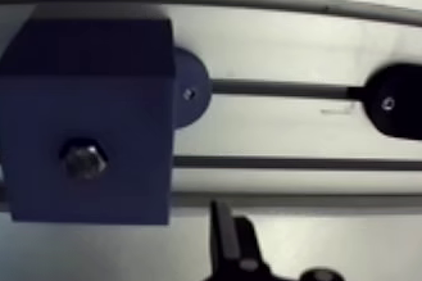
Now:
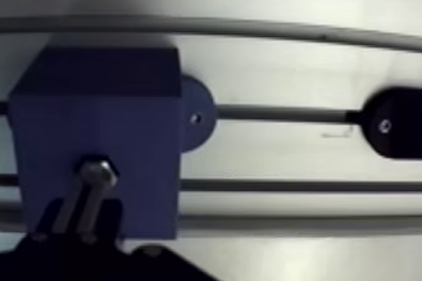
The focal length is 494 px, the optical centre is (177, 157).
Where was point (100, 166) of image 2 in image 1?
[87, 151]
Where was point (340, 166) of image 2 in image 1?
[340, 143]
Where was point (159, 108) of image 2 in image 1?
[152, 88]
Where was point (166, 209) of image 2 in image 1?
[158, 194]
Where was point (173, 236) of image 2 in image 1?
[166, 221]
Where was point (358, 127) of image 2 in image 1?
[360, 104]
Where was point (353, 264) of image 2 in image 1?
[350, 243]
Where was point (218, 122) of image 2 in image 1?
[213, 97]
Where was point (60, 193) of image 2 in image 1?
[45, 177]
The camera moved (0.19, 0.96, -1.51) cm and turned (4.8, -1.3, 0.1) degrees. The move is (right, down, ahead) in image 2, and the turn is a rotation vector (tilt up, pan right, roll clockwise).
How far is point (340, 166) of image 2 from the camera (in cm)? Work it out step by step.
Match in image 1: (340, 143)
Lens distortion: too large to triangulate
Depth: about 30.1 cm
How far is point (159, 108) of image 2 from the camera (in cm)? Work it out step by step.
Match in image 1: (152, 88)
Lens distortion: small
With the camera's turn undone = (152, 88) rotated by (-4.8, 1.3, -0.1) degrees = (163, 130)
Shift in y = 130 - 108 = 22 px
Pixels from centre = 130 - 157 = -27 px
Depth = (focal length * move down - pixels from centre * move ahead) / shift = (494 * 0.96 - (-27) * (-1.51)) / 22 = (474.24 - 40.77) / 22 = 433.47 / 22 = 19.7 cm
